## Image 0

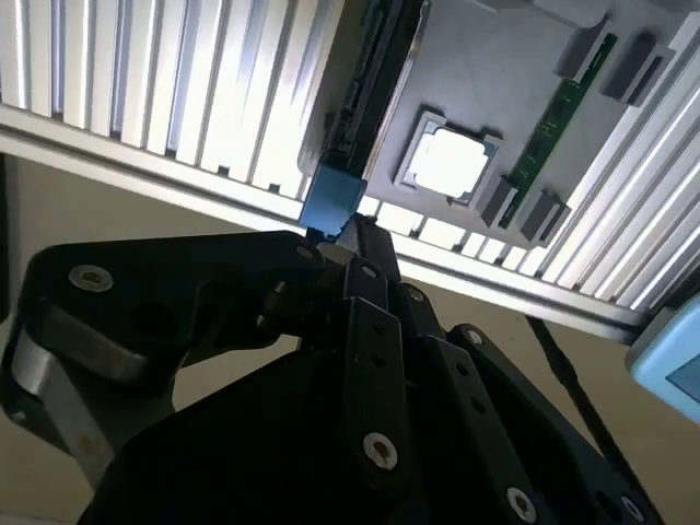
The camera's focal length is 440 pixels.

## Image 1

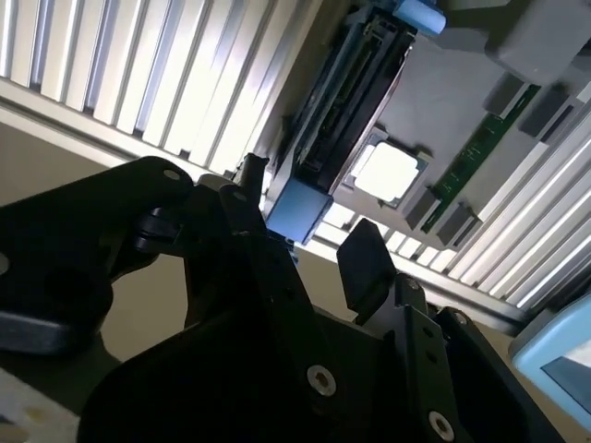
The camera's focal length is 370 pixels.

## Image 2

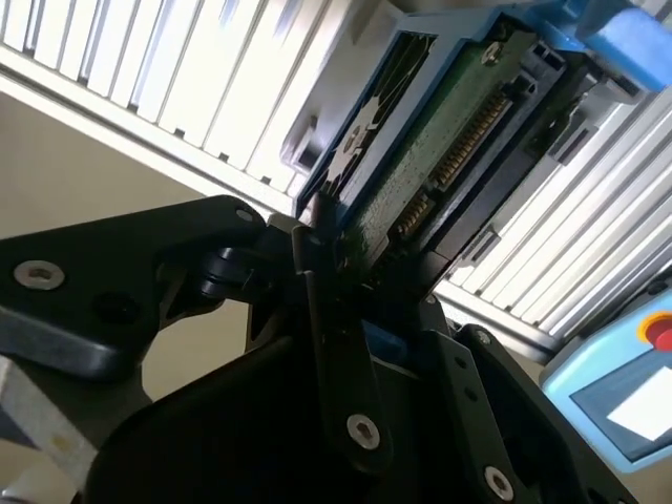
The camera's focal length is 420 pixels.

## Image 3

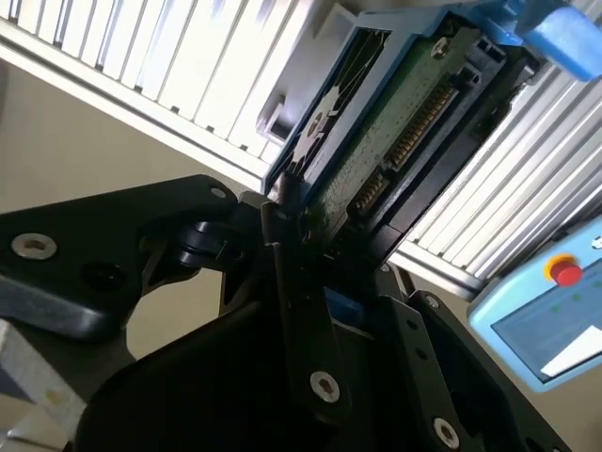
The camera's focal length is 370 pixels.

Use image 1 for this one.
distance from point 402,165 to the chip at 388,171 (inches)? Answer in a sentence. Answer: The Euclidean distance from point 402,165 to the chip at 388,171 measures 0.5 inches.
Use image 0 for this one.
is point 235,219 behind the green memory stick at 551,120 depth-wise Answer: yep
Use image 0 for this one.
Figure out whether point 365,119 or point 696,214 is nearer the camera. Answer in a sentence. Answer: Comparing point 696,214 and point 365,119, the smaller distance from the camera belongs to point 365,119.
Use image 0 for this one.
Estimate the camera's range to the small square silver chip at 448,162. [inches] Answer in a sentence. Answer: The small square silver chip at 448,162 lies at roughly 12.0 inches from the camera.
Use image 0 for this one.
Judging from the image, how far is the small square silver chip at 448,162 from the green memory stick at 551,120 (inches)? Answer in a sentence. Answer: Between the small square silver chip at 448,162 and the green memory stick at 551,120, the distance is 2.9 inches.
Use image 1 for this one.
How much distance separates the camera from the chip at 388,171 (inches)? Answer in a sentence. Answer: From the lens, the chip at 388,171 is about 11.7 inches away.
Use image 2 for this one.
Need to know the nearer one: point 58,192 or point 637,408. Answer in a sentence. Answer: Of point 58,192 and point 637,408, the shallower in depth is point 58,192.
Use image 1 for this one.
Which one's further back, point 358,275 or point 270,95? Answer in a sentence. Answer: Out of point 358,275 and point 270,95, the one further from the camera is point 270,95.
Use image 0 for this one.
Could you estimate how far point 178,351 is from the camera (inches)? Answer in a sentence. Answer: The camera is separated from point 178,351 by 2.8 inches.
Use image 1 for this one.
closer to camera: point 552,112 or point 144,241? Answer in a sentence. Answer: Of point 552,112 and point 144,241, nearest the camera position is point 144,241.
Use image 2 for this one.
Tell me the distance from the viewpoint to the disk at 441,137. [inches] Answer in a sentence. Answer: The distance between the lens and the disk at 441,137 is 4.4 inches.
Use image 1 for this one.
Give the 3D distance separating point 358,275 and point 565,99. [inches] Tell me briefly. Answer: Straight-line distance, point 358,275 to point 565,99: 9.2 inches.
